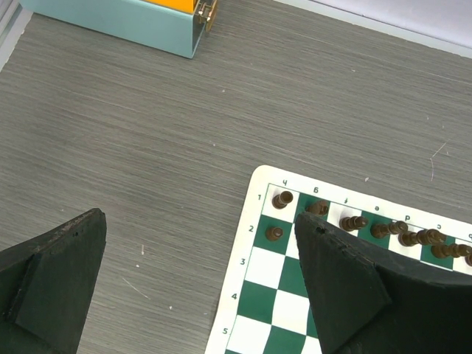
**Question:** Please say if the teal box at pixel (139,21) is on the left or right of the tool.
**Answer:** left

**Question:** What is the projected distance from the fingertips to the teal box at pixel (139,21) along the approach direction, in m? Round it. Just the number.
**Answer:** 0.29

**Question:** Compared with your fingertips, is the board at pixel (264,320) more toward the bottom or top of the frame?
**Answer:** bottom

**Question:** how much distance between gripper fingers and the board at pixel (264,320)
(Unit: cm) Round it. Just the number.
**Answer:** 23

